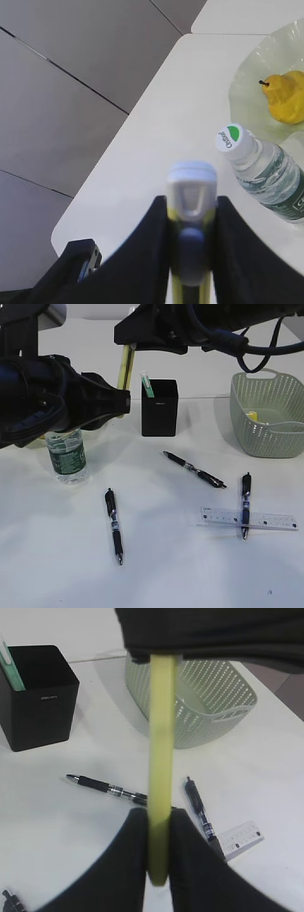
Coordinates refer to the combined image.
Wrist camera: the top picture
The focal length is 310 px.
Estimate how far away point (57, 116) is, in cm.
111.6
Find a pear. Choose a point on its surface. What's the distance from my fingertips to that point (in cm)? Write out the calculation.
Where the fingertips would meet: pixel (189, 205), depth ≈ 12.1 cm
Pear: pixel (292, 95), depth ≈ 41.8 cm
Ahead = object depth - fingertip depth = 41.8 - 12.1 = 29.7 cm
Right of the fingertips ≈ 13.6 cm
Down from the fingertips ≈ -8.4 cm
Distance = √(ahead² + right² + down²) = √(29.7² + 13.6² + (-8.4)²) = 33.7 cm
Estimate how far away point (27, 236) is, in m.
1.17
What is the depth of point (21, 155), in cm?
107.6
